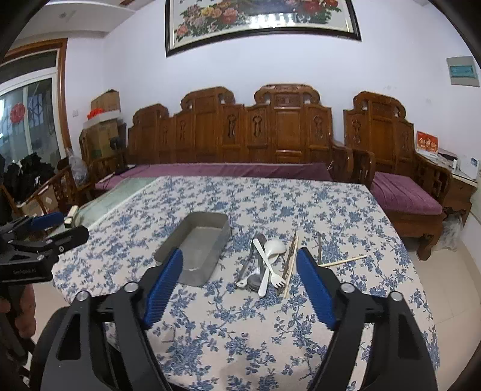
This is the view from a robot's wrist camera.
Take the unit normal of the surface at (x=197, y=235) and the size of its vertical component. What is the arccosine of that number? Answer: ~2°
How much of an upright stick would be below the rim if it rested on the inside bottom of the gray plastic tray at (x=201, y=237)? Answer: ~4.9 cm
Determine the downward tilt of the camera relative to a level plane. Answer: ~26°
